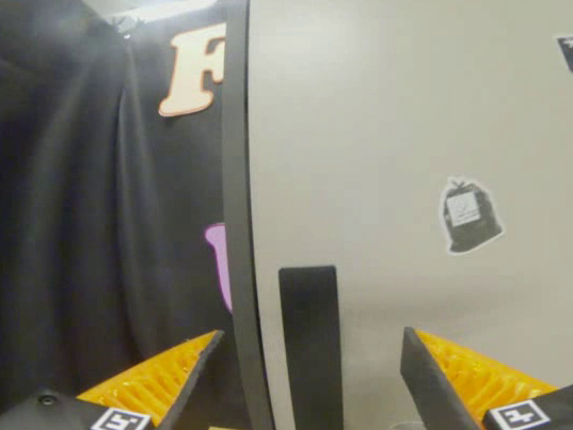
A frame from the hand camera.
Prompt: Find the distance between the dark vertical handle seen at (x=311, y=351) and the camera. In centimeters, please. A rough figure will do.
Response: That's 20 centimeters.

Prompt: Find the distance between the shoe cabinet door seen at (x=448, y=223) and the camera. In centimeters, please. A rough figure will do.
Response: That's 19 centimeters.

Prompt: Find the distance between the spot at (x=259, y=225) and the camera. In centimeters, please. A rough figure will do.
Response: That's 21 centimeters.

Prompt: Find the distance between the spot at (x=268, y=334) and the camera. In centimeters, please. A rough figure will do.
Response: That's 21 centimeters.

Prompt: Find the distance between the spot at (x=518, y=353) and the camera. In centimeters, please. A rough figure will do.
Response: That's 18 centimeters.

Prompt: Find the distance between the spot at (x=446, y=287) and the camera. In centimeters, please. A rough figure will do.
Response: That's 19 centimeters.

